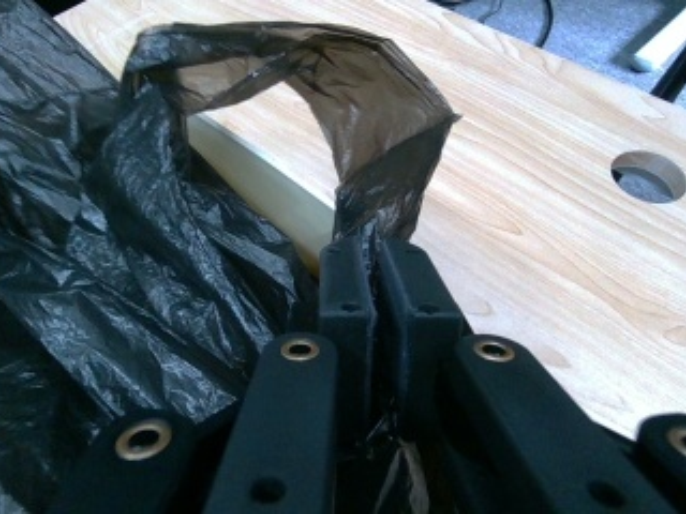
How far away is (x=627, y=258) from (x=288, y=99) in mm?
282

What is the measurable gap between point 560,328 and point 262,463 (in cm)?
27.1

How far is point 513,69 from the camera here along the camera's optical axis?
41.1cm

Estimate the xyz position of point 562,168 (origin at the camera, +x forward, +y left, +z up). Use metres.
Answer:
(0.350, -0.162, 0.066)

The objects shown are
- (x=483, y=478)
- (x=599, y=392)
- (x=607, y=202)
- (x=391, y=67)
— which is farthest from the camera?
(x=607, y=202)

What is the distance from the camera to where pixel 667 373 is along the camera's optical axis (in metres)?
0.268

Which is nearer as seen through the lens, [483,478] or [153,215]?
[483,478]

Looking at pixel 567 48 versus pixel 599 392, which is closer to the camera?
pixel 599 392

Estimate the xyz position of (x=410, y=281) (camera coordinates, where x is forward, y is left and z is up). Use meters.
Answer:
(0.087, -0.012, -0.005)

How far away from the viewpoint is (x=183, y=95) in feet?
0.541

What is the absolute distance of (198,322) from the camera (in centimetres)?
15.7

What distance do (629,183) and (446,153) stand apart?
0.130m

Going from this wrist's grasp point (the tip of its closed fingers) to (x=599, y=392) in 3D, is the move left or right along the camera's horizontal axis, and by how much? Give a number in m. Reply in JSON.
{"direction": "right", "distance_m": 0.137}

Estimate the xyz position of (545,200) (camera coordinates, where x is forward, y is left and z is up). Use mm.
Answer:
(334, -142, 40)

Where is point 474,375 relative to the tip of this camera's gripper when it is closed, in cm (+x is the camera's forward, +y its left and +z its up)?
(-4.6, -1.5, -1.1)

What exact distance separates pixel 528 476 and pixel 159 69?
0.163 m

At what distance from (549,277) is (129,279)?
0.817ft

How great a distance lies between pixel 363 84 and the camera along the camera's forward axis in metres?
0.158

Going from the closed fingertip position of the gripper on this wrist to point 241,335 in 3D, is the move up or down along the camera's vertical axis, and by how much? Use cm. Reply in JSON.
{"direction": "down", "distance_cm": 1.9}

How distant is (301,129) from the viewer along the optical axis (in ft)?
1.240

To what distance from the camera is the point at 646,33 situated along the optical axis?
4.668ft

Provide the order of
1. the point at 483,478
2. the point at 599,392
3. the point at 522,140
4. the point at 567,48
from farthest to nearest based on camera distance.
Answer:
the point at 567,48
the point at 522,140
the point at 599,392
the point at 483,478

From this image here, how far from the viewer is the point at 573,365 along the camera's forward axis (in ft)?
0.889

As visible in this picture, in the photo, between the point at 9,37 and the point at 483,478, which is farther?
the point at 9,37

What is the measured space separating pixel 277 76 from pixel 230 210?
0.166 feet

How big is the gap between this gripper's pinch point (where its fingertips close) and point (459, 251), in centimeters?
21.3

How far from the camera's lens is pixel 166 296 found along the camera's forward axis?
6.32 inches
